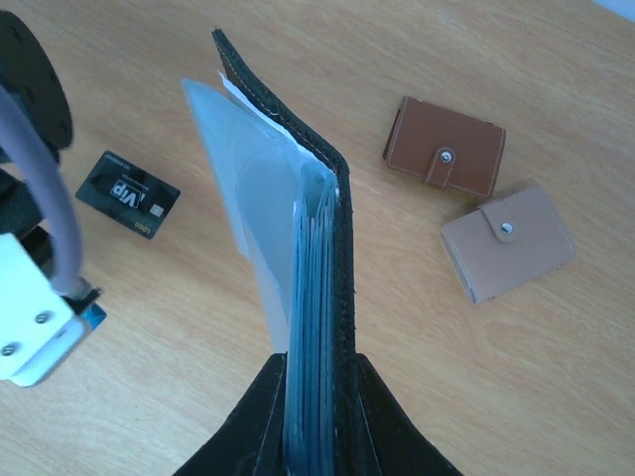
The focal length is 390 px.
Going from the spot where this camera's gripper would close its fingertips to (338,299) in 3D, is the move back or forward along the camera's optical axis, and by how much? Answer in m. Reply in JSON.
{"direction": "back", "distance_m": 0.019}

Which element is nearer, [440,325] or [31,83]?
[31,83]

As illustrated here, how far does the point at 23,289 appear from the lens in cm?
20.0

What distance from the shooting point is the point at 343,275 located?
7.8 cm

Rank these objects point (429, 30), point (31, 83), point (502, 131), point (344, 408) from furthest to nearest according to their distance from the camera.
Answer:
point (429, 30), point (502, 131), point (31, 83), point (344, 408)

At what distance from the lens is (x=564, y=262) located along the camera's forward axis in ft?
1.146

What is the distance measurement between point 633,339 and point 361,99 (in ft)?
1.125

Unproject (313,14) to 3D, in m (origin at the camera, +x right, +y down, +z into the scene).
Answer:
(-0.002, -0.229, 0.402)

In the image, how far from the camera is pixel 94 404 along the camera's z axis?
333mm

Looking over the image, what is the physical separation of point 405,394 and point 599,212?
26.0cm

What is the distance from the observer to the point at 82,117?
0.375m

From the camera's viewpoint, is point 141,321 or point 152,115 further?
point 152,115

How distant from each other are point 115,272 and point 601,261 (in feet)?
1.499

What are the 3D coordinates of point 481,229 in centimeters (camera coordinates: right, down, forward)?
(15.1, -0.5, 35.2)

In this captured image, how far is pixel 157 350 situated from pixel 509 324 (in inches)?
12.58

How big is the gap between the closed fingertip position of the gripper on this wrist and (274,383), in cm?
2.4

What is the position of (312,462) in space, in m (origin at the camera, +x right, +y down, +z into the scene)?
(0.000, 0.038, 0.064)

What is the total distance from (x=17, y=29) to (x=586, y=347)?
0.463 metres

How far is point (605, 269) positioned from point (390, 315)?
0.214 metres

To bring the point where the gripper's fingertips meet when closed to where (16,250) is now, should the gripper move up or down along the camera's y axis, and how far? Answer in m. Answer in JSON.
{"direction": "up", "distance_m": 0.026}

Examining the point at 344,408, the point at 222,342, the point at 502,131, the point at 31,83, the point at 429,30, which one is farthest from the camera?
the point at 429,30

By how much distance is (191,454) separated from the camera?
0.330 metres

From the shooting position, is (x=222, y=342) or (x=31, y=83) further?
(x=222, y=342)

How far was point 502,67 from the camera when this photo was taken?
1.312 feet

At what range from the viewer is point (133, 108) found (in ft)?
1.240

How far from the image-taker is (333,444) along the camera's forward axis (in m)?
0.065

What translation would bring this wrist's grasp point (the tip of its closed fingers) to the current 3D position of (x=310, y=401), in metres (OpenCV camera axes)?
(-0.001, -0.004, -0.026)
